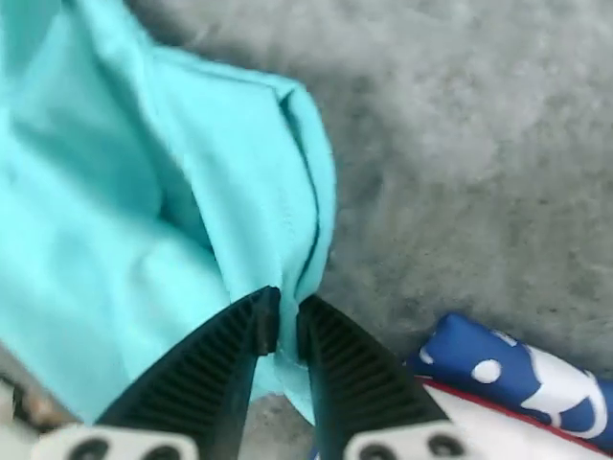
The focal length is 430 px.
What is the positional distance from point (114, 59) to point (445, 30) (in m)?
0.103

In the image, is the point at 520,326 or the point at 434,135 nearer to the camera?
the point at 434,135

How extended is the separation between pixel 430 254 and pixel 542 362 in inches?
2.42

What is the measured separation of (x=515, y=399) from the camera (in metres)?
0.170

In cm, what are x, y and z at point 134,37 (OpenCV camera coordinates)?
(-5.6, -5.9, 13.3)

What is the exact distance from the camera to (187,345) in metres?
0.101

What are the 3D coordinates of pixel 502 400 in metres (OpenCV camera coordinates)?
(0.074, 0.067, 0.171)

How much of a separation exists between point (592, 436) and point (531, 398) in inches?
1.13

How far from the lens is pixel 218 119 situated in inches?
5.34

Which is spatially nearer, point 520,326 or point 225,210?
point 225,210

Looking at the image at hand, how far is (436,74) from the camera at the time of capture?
13.8 cm

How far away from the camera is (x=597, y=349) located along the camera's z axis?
0.612 ft

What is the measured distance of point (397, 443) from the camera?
74 mm

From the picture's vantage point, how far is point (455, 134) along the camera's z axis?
0.147 meters

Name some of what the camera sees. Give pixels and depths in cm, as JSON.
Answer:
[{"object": "teal shirt", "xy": [116, 220], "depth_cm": 15.5}, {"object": "blue dotted cloth", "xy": [499, 370], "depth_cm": 16.8}]

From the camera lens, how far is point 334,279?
0.181m

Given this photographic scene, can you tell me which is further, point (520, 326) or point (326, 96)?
point (520, 326)

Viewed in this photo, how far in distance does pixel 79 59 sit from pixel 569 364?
0.212 metres
